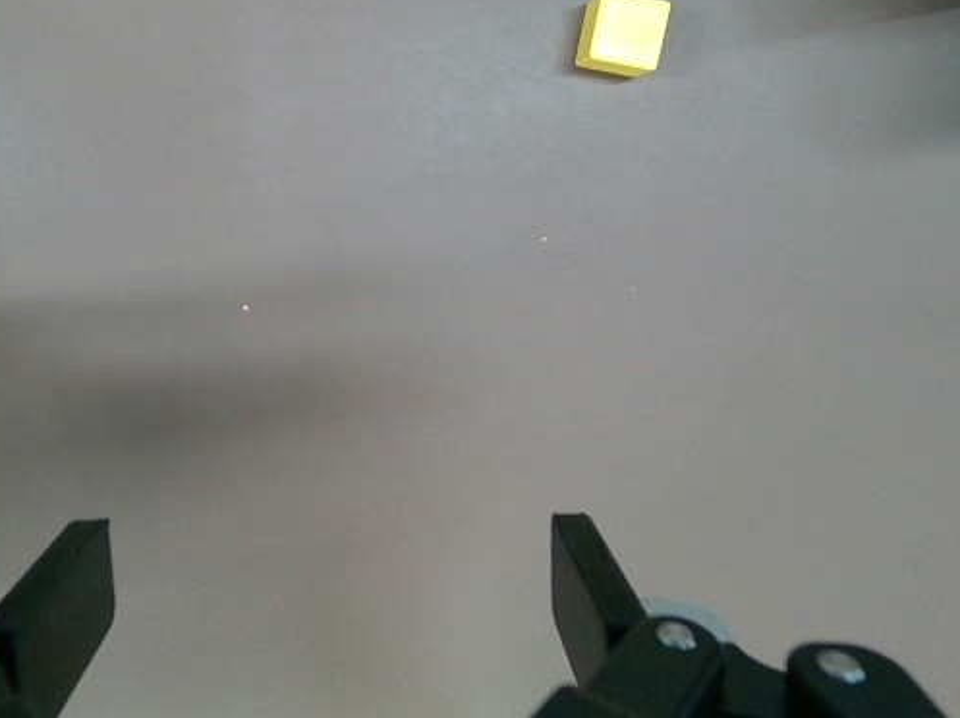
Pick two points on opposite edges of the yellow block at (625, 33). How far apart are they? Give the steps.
Physical size ≈ 5.6 cm
Edges: (583, 26), (663, 41)
Apparent size = √((663 − 583)² + (41 − 26)²) = 81 px
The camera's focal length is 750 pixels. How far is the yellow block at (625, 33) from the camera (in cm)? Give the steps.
Depth = focal length × physical size / apparent size = 750 × 5.6 / 81 = 51.9 cm
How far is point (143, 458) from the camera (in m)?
0.63
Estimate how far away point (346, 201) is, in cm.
59.1
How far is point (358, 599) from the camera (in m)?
0.64
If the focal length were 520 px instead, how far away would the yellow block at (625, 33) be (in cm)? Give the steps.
Depth = focal length × physical size / apparent size = 520 × 5.6 / 81 = 36.0 cm
